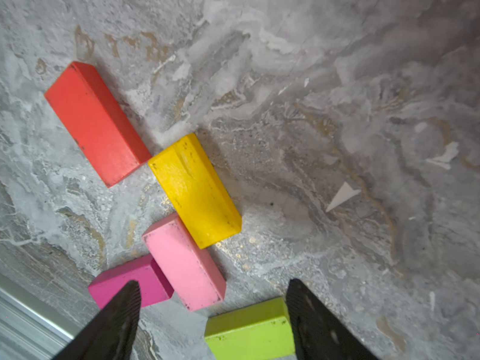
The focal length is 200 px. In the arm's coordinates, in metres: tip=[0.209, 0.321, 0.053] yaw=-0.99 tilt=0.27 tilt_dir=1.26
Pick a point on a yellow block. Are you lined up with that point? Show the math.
Yellow block: pixel (194, 189)
Where the gripper would land: (227, 242)
Gap right in the image ≈ -0.017 m
Gap up in the image ≈ 0.038 m
Image right, in the arm's axes = (cos(yaw), sin(yaw)) = (cos(-0.99), sin(-0.99)) = (0.549, -0.836)
Image up, in the arm's axes = (-sin(yaw), cos(yaw)) = (0.836, 0.549)
Move = gap right × image right + gap up × image up = -0.017 × (0.549, -0.836) + 0.038 × (0.836, 0.549) = (0.022, 0.035) m
New position = tip + move = (0.209, 0.321) + (0.022, 0.035) = (0.231, 0.356) m
Length of the move = √(0.022² + 0.035²) = 0.041 m
Lined up (within 0.02 m)? 0.041 ≥ 0.02, so no
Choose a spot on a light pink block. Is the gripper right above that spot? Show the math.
Light pink block: pixel (184, 261)
Where the gripper would land: (227, 242)
Gap right in the image ≈ -0.025 m
Gap up in the image ≈ -0.007 m
Image right, in the arm's axes = (cos(yaw), sin(yaw)) = (cos(-0.99), sin(-0.99)) = (0.549, -0.836)
Image up, in the arm's axes = (-sin(yaw), cos(yaw)) = (0.836, 0.549)
Move = gap right × image right + gap up × image up = -0.025 × (0.549, -0.836) + (-0.007) × (0.836, 0.549) = (-0.020, 0.017) m
New position = tip + move = (0.209, 0.321) + (-0.020, 0.017) = (0.189, 0.338) m
Length of the move = √((-0.020)² + 0.017²) = 0.026 m
Lined up (within 0.02 m)? 0.026 ≥ 0.02, so no
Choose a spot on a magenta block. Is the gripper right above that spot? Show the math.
Magenta block: pixel (149, 286)
Where the gripper would land: (227, 242)
Gap right in the image ≈ -0.050 m
Gap up in the image ≈ -0.028 m
Image right, in the arm's axes = (cos(yaw), sin(yaw)) = (cos(-0.99), sin(-0.99)) = (0.549, -0.836)
Image up, in the arm's axes = (-sin(yaw), cos(yaw)) = (0.836, 0.549)
Move = gap right × image right + gap up × image up = -0.050 × (0.549, -0.836) + (-0.028) × (0.836, 0.549) = (-0.051, 0.026) m
New position = tip + move = (0.209, 0.321) + (-0.051, 0.026) = (0.158, 0.347) m
Length of the move = √((-0.051)² + 0.026²) = 0.057 m
Lined up (within 0.02 m)? 0.057 ≥ 0.02, so no
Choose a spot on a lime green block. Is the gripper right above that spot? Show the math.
Lime green block: pixel (250, 331)
Where the gripper would land: (227, 242)
Gap right in the image ≈ 0.019 m
Gap up in the image ≈ -0.051 m
Image right, in the arm's axes = (cos(yaw), sin(yaw)) = (cos(-0.99), sin(-0.99)) = (0.549, -0.836)
Image up, in the arm's axes = (-sin(yaw), cos(yaw)) = (0.836, 0.549)
Move = gap right × image right + gap up × image up = 0.019 × (0.549, -0.836) + (-0.051) × (0.836, 0.549) = (-0.032, -0.044) m
New position = tip + move = (0.209, 0.321) + (-0.032, -0.044) = (0.177, 0.277) m
Length of the move = √((-0.032)² + (-0.044)²) = 0.054 m
Lined up (within 0.02 m)? 0.054 ≥ 0.02, so no
